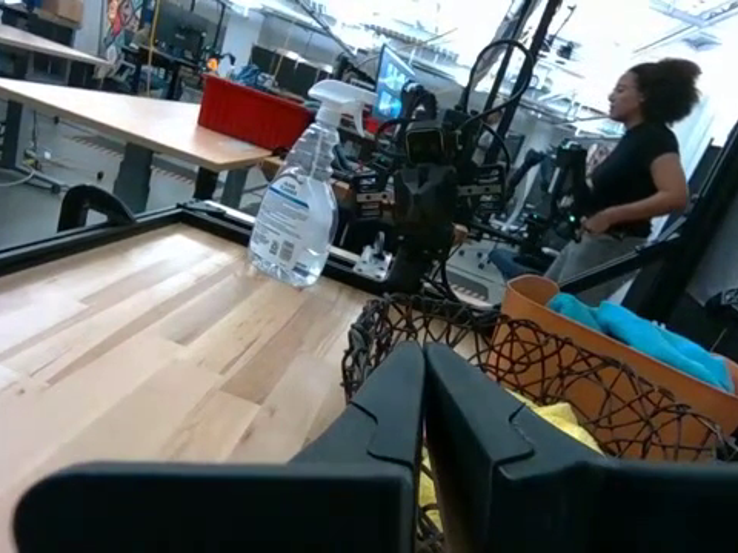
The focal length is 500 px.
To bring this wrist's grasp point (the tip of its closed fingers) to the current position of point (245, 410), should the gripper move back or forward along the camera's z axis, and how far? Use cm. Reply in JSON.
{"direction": "forward", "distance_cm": 29.2}

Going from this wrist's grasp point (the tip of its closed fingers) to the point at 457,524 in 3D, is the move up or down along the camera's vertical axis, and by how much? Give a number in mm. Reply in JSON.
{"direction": "down", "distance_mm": 19}

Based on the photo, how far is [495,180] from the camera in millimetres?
590

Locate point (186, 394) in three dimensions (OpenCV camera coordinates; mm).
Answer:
(-145, 94, 398)

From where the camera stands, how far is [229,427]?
377mm

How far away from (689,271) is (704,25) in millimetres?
4747

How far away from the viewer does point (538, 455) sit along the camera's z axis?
2.35 inches

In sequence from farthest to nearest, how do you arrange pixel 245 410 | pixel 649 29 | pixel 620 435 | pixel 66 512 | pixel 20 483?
pixel 649 29
pixel 620 435
pixel 245 410
pixel 20 483
pixel 66 512

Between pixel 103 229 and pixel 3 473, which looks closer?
pixel 3 473

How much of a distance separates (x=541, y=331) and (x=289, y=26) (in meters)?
4.914

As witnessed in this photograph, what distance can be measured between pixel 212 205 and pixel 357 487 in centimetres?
90.0

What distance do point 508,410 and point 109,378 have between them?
0.386 metres

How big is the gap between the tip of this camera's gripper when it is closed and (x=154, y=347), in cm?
39.4

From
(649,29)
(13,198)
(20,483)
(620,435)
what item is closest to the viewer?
(20,483)

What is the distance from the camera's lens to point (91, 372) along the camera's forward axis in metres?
0.385

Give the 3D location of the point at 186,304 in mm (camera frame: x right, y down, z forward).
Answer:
(-195, 31, 538)

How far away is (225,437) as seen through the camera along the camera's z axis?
0.365 metres

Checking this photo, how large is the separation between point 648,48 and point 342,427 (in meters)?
5.362

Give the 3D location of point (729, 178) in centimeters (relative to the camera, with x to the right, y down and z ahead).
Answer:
(51.3, -13.9, 68.9)

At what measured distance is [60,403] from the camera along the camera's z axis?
13.53 inches

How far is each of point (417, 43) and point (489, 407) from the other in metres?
5.113

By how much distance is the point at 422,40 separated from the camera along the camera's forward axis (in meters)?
4.652

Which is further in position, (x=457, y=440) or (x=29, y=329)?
(x=29, y=329)

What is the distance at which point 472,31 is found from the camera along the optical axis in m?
4.581

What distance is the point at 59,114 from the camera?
1.399 meters

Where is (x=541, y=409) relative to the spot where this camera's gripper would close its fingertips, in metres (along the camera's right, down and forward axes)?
(0.133, 0.092, 0.304)

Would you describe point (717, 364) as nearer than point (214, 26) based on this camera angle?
Yes
